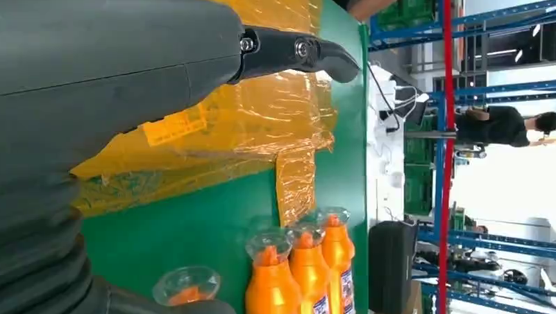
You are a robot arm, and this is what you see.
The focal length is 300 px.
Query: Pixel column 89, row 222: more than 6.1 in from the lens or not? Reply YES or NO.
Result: YES
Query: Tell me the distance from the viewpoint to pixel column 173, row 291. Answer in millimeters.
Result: The camera is 287 mm from pixel column 173, row 291.
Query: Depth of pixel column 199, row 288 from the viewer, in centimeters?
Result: About 28.9 cm.
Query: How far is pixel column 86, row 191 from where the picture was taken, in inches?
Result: I'd say 9.2 in.
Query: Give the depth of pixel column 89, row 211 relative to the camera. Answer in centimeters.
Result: It's about 23.6 cm away.
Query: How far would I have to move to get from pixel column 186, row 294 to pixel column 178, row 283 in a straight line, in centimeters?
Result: That's roughly 1.5 cm.
